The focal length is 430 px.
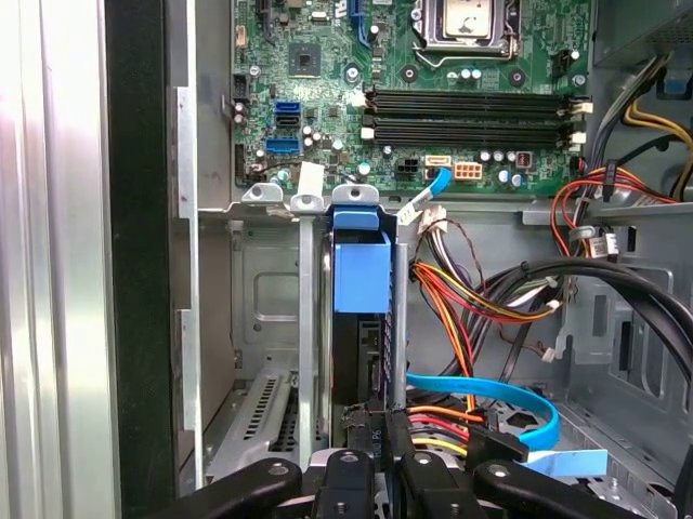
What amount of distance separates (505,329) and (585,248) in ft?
0.269

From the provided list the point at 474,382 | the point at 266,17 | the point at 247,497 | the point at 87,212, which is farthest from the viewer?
the point at 87,212

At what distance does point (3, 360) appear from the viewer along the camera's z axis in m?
0.320

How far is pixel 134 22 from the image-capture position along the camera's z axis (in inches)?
5.39

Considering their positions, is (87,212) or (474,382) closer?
(474,382)

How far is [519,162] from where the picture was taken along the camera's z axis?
296 mm

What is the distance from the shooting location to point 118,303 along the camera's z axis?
0.144 metres

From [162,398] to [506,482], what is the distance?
0.112 metres

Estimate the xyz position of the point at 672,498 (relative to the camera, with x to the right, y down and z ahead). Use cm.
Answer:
(15.0, 10.7, 19.4)

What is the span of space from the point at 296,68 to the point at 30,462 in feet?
1.173

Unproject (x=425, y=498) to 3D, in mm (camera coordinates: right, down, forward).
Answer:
(17, 51, 92)

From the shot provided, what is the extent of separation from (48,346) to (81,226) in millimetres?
95

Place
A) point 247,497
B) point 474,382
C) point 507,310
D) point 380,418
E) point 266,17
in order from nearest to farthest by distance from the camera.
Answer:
point 247,497, point 380,418, point 474,382, point 507,310, point 266,17

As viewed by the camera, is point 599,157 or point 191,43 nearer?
point 191,43

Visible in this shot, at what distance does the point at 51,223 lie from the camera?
313 millimetres

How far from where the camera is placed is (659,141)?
311mm

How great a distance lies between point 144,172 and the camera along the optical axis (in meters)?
0.141

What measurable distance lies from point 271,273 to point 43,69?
21.8 cm

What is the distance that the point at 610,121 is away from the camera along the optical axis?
11.42 inches

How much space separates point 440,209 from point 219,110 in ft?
0.528

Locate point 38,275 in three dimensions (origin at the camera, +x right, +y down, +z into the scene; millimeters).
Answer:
(-230, 8, 316)

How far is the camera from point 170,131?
0.143 m

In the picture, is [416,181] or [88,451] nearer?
[416,181]
